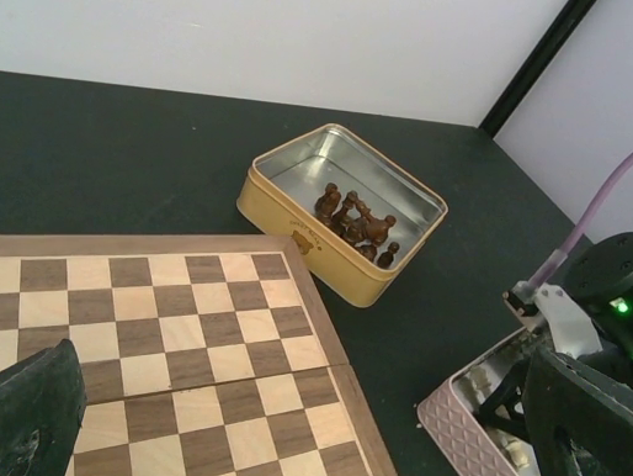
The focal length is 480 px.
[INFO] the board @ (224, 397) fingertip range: 0.263 m
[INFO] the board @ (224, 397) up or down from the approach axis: down
